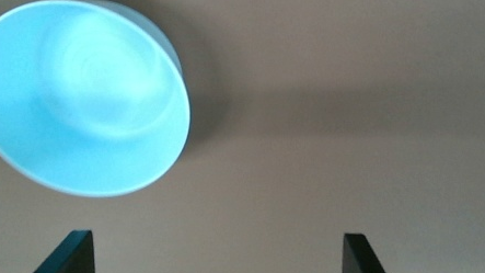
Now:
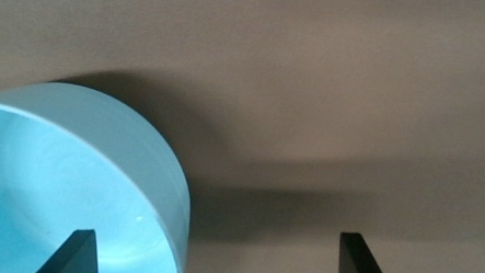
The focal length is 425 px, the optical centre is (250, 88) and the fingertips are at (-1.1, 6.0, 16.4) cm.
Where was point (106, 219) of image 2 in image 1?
[120, 104]
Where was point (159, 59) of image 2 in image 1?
out of view
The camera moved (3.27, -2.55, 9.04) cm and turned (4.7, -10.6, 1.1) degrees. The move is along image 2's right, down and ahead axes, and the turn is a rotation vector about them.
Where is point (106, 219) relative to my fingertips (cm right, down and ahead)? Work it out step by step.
Match in image 1: (120, 104)
Lens distortion: small
With the camera's turn undone = (120, 104) rotated by (-4.7, 10.6, -1.1) degrees = (202, 140)
Parallax in x = 202 − 106 = 96 px
Pixels from centre = 202 − 250 = -48 px
Depth = (focal length × move right − pixels from centre × move ahead) ÷ parallax = (425 × 3.27 − (-48) × 9.04) ÷ 96 = (1389.75 − (-433.92)) ÷ 96 = 1823.67 ÷ 96 = 19.0 cm
Right of the camera = (x − centre x) × depth ÷ focal length = (106 − 250) × 19.0 ÷ 425 = -6.4 cm
Down from the camera = (y − centre y) × depth ÷ focal length = (219 − 88) × 19.0 ÷ 425 = 5.9 cm
Offset = (right, down, depth) − fingertips = (-6.4, 5.9, 19.0) − (-1.1, 6.0, 16.4) = (-5.3, -0.1, 2.6) cm
Between the fingers? no
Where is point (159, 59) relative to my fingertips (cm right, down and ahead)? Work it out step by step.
Match in image 1: out of view, so can't triangulate
Depth ≈ 15.9 cm
Right of the camera = (x − centre x) × depth ÷ focal length = (159 − 250) × 15.9 ÷ 425 = -3.4 cm
Down from the camera = (y − centre y) × depth ÷ focal length = (59 − 88) × 15.9 ÷ 425 = -1.1 cm
Offset = (right, down, depth) − fingertips = (-3.4, -1.1, 15.9) − (-1.1, 6.0, 16.4) = (-2.3, -7.1, -0.5) cm
Between the fingers? no
